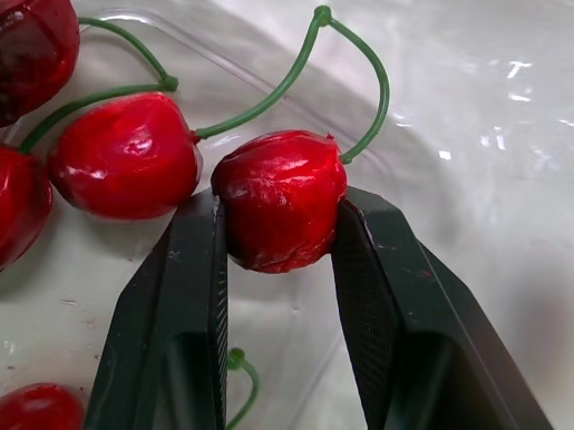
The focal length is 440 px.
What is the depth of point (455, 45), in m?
0.12
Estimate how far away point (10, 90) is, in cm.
8.4
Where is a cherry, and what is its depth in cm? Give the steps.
Position in the image: (279, 188)
Edges: (266, 135), (303, 266)
Size in pixels = sqrt((303 - 266)^2 + (266 - 135)^2) = 136 px
Actual size: about 2.8 cm
Distance = focal length * actual size / size in pixels = 440 * 2.8 / 136 = 9.1 cm
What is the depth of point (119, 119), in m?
0.09
